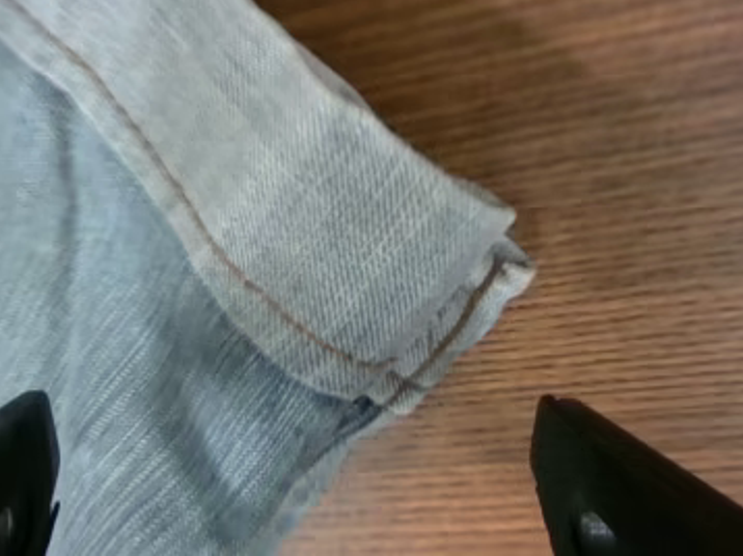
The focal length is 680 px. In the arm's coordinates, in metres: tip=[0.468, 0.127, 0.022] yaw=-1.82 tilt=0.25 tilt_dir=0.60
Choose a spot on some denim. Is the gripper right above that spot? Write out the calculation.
Denim: at (21, 179)
Where the gripper would land: (346, 310)
Gap right in the picture ≈ -0.072 m
Gap up in the picture ≈ 0.021 m
Picture right, in the arm's axes = (cos(yaw), sin(yaw)) = (cos(-1.82), sin(-1.82)) = (-0.247, -0.969)
Picture up, in the arm's axes = (-sin(yaw), cos(yaw)) = (0.969, -0.247)
Move = gap right × picture right + gap up × picture up = -0.072 × (-0.247, -0.969) + 0.021 × (0.969, -0.247) = (0.038, 0.065) m
Target = tip + move = (0.468, 0.127) + (0.038, 0.065) = (0.506, 0.192) m
Distance to move = √(0.038² + 0.065²) = 0.075 m
Lined up (within 0.02 m)? 0.075 ≥ 0.02, so no
